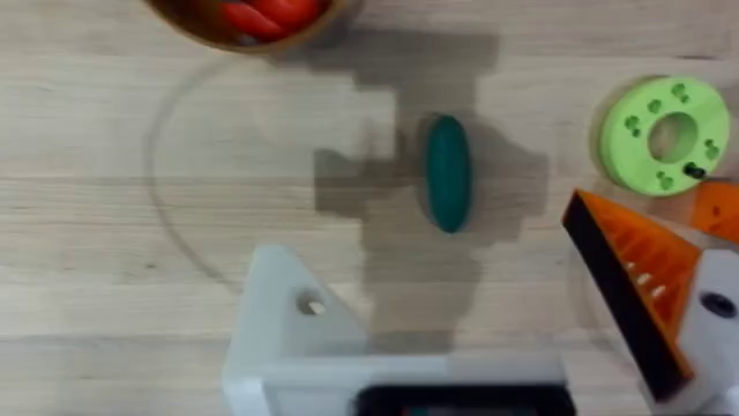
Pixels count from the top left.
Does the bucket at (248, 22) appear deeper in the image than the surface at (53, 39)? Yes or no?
no
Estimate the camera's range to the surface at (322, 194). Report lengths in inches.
13.5 inches
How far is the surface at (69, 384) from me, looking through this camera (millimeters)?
351 millimeters
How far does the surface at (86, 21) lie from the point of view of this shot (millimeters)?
332 millimeters
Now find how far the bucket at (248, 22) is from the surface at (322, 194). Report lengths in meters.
0.135 meters
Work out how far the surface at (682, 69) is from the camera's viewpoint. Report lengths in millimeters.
339 millimeters
